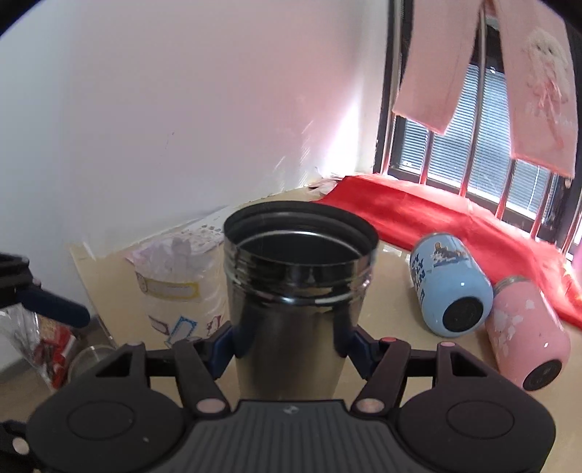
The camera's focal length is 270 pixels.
How far does the camera sit from the steel cup at 295,302 in cm? Leave out the unit. Answer: 8.7
Depth to the spot at 362,197, please. [cm] Leave out the unit. Answer: 58.2
Guess how far the spot at 185,166 is from the lens. [cm] Leave out the unit. Answer: 41.9
Camera-to-spot at 180,225 range in cm? Leave out the unit. Answer: 45.9
how far away is the spot at 68,306 from the camera in this shot
[cm] Leave out the unit. Answer: 13.2
Estimate the distance from the camera to the spot at 97,113. [cm] Leave out the unit. Answer: 25.4
Is the spot at 300,48 further away from the camera than the spot at 517,191? Answer: no
